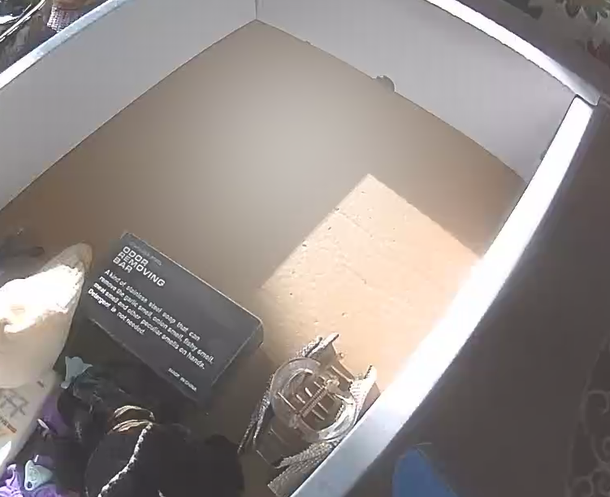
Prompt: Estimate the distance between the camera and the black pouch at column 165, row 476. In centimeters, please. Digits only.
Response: 20.0

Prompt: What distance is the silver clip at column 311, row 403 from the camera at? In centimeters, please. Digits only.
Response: 24.2

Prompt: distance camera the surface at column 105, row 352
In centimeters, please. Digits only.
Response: 26.8

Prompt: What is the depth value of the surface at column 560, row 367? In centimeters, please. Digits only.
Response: 31.1

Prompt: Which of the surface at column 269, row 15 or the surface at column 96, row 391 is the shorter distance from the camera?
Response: surface at column 96, row 391

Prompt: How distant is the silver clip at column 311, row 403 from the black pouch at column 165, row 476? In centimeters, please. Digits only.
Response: 8.1

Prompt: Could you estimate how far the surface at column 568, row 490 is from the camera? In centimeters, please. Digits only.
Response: 27.1

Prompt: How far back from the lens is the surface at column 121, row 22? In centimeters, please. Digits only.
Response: 32.4

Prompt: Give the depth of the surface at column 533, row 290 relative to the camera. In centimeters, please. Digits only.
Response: 33.7

